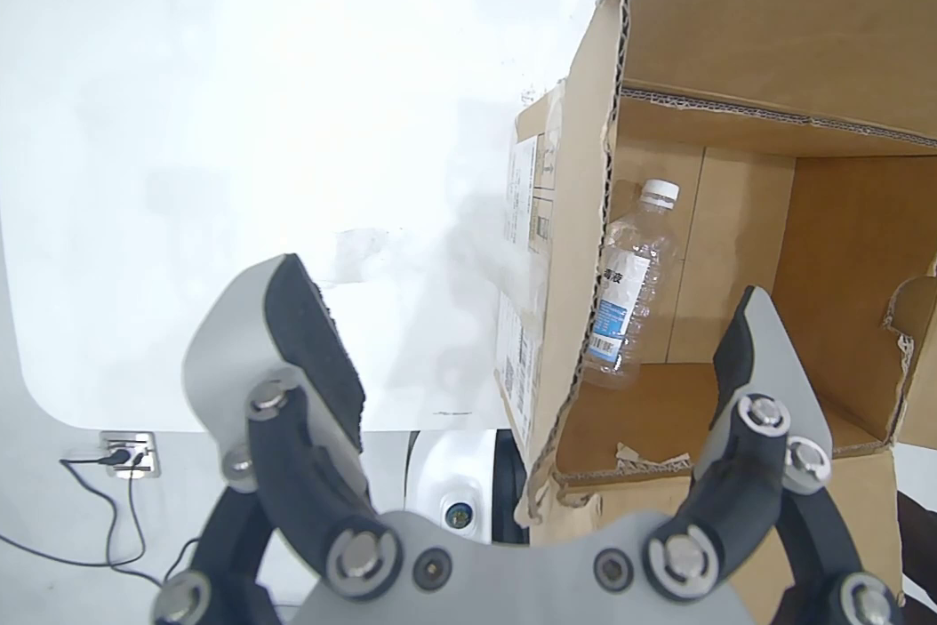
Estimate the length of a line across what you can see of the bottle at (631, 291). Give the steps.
Physical size ~ 17.9 cm
Edges: (615, 387), (651, 180)
Size in the image = sqrt((651 - 615)**2 + (387 - 180)**2) = 210 px
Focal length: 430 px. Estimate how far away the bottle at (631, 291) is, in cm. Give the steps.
Depth = focal length * physical size / size in the image = 430 * 17.9 / 210 = 36.7 cm
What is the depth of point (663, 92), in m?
0.219
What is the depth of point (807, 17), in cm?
15.1
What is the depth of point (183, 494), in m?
0.958
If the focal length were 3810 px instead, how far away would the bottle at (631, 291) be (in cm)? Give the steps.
Depth = focal length * physical size / size in the image = 3810 * 17.9 / 210 = 324.8 cm
